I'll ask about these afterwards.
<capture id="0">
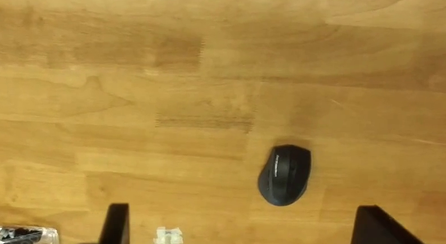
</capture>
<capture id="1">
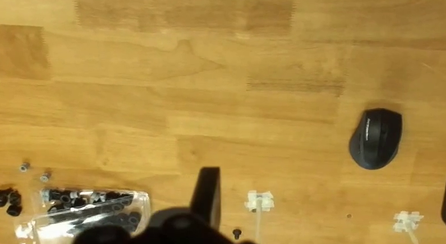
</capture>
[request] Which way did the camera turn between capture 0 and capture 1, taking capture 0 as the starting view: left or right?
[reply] Left
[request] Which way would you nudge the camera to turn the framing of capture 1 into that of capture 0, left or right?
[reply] Right
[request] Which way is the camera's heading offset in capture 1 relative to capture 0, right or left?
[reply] Left
